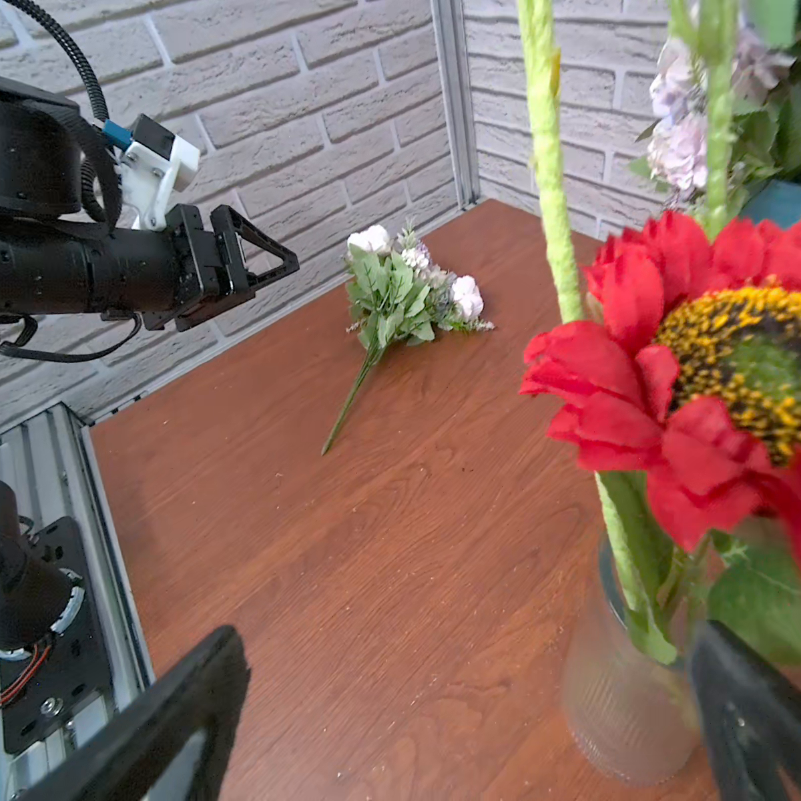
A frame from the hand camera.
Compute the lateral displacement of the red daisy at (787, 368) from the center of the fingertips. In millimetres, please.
Should be 63 millimetres to the right.

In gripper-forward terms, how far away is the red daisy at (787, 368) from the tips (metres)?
0.016 metres forward.

